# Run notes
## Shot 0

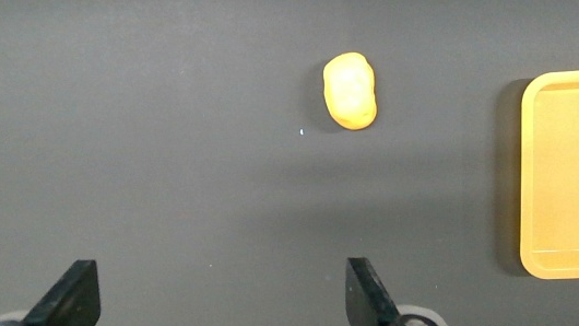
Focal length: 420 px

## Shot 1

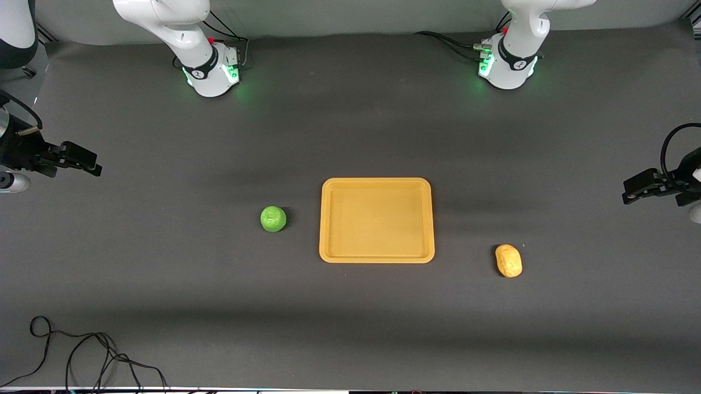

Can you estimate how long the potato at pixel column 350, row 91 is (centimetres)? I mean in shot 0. 9.5 cm.
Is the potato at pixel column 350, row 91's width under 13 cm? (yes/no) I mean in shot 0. Yes.
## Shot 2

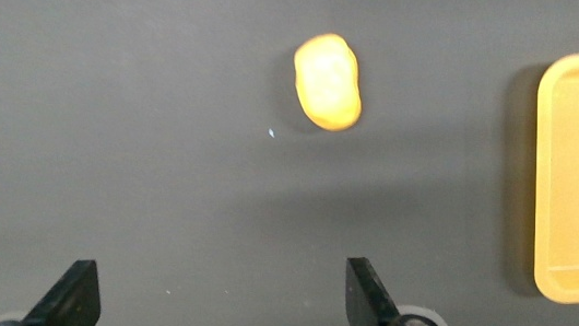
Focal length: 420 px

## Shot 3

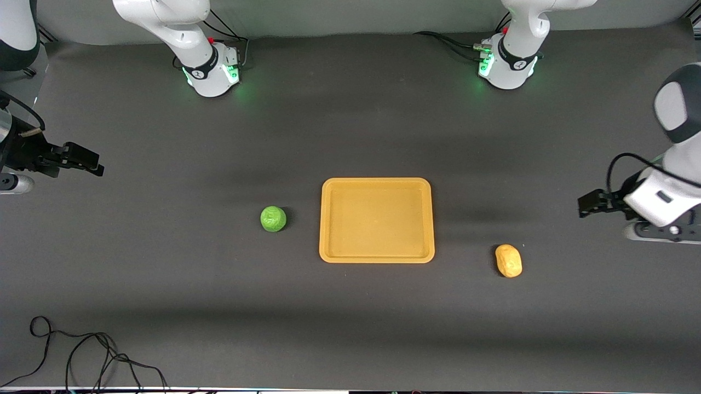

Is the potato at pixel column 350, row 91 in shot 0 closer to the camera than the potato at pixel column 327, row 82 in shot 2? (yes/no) No.
